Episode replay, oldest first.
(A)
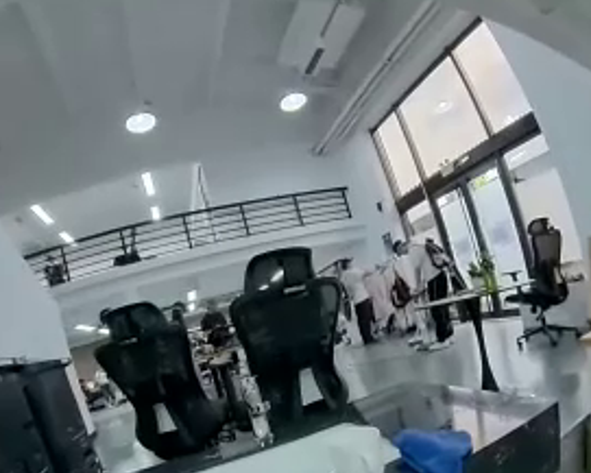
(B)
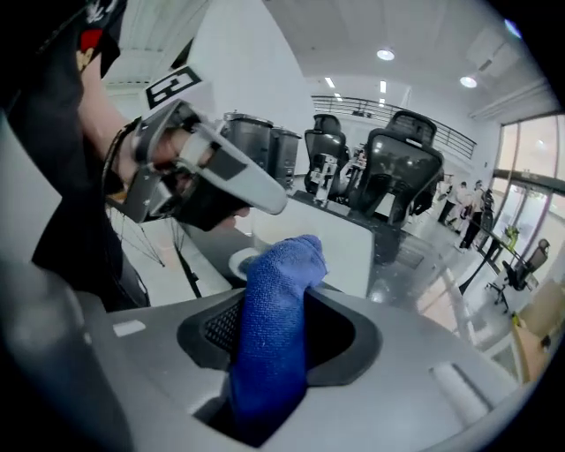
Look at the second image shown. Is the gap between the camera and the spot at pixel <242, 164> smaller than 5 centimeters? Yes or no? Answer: no
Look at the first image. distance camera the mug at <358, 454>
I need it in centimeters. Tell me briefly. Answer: The depth of the mug at <358, 454> is 37 centimeters.
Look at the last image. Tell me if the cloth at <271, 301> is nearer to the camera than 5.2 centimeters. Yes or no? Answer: no
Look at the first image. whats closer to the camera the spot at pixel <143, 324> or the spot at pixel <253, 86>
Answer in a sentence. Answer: Out of the spot at pixel <143, 324> and the spot at pixel <253, 86>, closest to the camera is the spot at pixel <143, 324>.
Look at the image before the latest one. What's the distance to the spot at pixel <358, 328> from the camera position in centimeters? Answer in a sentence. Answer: Measured from the camera, the spot at pixel <358, 328> is 588 centimeters away.
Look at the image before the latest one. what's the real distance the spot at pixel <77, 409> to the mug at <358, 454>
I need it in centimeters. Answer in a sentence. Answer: The 3D distance between the spot at pixel <77, 409> and the mug at <358, 454> comes to 225 centimeters.
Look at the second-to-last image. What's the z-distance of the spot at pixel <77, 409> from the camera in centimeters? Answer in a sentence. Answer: Looking through the camera, the spot at pixel <77, 409> is about 173 centimeters away.
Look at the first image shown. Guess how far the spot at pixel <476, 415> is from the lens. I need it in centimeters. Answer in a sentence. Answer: From the lens, the spot at pixel <476, 415> is about 56 centimeters away.
